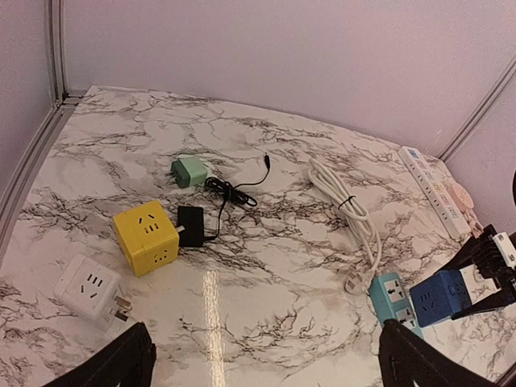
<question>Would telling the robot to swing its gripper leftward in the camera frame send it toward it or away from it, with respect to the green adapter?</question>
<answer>Toward it</answer>
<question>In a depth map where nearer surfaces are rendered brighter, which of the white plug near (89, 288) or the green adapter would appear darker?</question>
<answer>The green adapter</answer>
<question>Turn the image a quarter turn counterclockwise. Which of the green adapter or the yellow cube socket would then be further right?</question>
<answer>The yellow cube socket</answer>
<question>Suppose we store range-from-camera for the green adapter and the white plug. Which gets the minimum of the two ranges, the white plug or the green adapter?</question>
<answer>The white plug</answer>
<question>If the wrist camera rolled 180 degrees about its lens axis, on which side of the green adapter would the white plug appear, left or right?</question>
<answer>Right</answer>
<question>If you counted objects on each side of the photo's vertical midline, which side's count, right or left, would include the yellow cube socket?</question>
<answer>Left</answer>
